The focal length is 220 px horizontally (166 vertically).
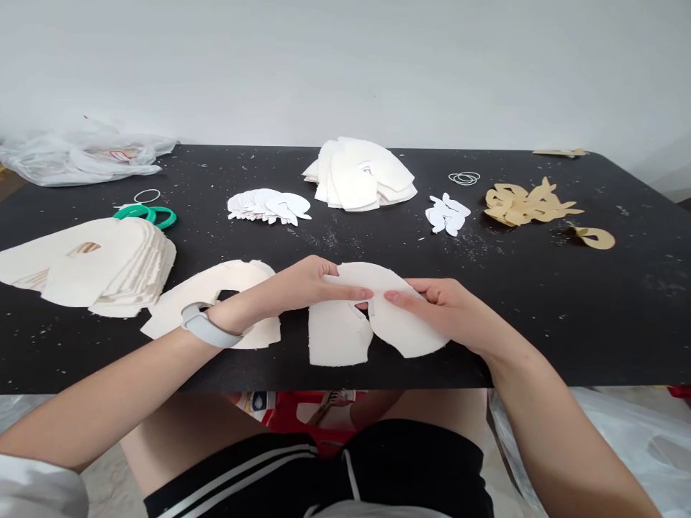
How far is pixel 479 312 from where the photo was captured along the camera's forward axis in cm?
21.0

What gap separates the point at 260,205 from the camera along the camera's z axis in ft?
1.13

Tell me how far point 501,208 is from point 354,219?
0.861 feet

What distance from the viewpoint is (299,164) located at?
467 millimetres

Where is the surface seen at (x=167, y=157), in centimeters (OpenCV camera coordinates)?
(-37.7, -28.6, 44.0)

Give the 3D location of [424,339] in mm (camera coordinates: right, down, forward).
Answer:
(74, 100, 218)

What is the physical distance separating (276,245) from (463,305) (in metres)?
0.25

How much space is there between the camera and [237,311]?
0.19 m

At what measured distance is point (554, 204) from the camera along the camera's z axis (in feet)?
1.47

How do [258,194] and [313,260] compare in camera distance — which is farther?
[258,194]

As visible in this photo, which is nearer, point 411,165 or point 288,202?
point 288,202

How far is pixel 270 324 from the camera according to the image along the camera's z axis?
249 millimetres

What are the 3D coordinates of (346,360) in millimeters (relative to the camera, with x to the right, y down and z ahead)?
(1, 141, 238)

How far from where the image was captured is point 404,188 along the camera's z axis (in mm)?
402

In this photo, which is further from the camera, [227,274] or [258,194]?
[258,194]

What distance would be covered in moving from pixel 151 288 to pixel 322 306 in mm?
200

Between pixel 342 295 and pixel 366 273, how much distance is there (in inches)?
1.64

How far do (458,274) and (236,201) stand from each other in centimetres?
37.7

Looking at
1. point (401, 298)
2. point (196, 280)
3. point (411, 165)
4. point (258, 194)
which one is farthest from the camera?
point (411, 165)

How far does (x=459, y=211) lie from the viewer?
16.24 inches

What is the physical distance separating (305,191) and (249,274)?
23.5cm

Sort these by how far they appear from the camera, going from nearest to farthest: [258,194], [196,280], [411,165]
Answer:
[196,280]
[258,194]
[411,165]

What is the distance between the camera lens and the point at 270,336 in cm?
24.3
